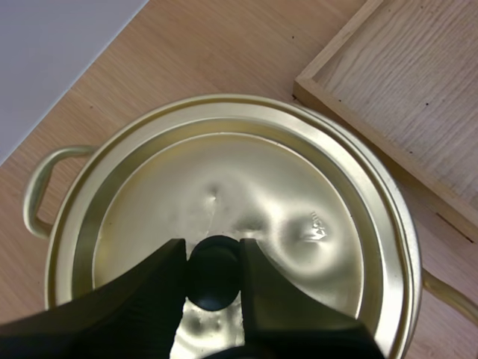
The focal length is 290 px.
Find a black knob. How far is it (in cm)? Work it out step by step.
Position in the image: (214, 276)
Endpoints: (213, 235), (213, 311)
Size in pixels = 311 - 235 = 76 px
True size ≈ 3.0 cm
Depth = focal length * true size / size in pixels = 290 * 3.0 / 76 = 11.4 cm
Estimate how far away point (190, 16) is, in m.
0.238
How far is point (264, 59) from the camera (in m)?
0.226
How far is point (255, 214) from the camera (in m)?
0.141
